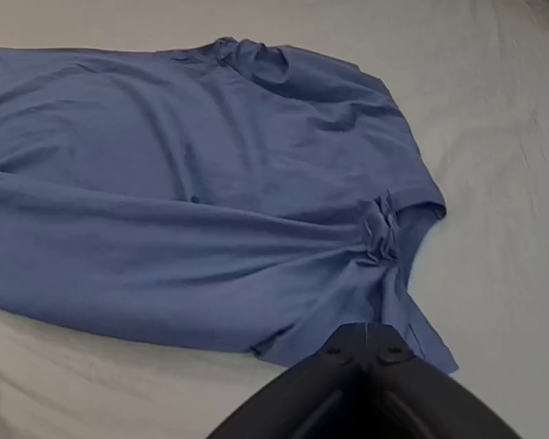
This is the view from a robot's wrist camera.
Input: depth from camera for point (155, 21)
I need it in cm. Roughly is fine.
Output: Approximately 57 centimetres.
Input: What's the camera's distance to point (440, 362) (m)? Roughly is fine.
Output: I'd say 0.25 metres.
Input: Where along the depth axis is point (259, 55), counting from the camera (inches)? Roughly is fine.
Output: The depth is 17 inches.
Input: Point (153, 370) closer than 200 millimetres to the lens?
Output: No.
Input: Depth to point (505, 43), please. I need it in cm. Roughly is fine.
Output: About 58 centimetres.
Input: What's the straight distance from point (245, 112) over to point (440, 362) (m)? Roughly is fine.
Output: Best guess: 0.30 metres.
